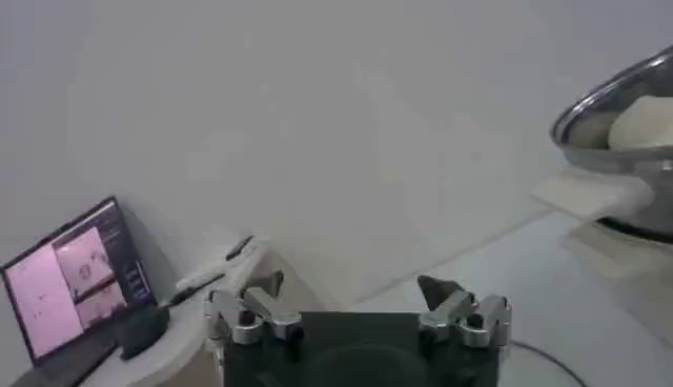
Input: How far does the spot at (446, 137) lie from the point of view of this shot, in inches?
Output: 24.4in
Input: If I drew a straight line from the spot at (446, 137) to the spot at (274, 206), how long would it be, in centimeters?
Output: 35.7cm
